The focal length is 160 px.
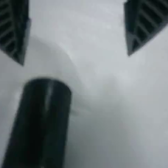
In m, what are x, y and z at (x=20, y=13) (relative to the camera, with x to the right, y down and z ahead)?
(-0.031, -0.034, 0.079)

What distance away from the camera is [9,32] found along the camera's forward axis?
0.08 metres

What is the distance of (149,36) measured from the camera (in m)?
0.07

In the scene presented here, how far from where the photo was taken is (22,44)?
0.09m

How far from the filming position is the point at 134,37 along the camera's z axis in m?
0.08

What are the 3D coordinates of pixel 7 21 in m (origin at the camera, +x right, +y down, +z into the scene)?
(-0.036, -0.030, 0.078)

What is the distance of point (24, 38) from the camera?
0.09m

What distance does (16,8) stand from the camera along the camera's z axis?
0.07m

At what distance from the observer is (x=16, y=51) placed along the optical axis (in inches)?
3.51

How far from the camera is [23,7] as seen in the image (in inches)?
3.13

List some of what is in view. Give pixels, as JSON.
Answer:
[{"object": "black sleeve", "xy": [39, 122]}]
